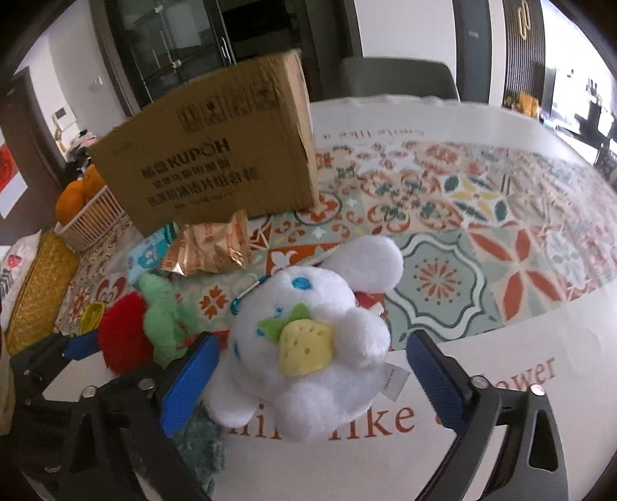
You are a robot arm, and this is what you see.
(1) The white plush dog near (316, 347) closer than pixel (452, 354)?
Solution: yes
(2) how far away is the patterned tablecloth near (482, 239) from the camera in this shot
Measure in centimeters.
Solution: about 18.0 centimeters
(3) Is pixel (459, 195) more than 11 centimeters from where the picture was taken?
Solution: yes
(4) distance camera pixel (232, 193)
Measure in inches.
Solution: about 8.4 inches
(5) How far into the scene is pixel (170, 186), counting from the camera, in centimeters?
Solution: about 19.9 centimeters
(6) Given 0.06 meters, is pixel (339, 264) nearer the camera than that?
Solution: no
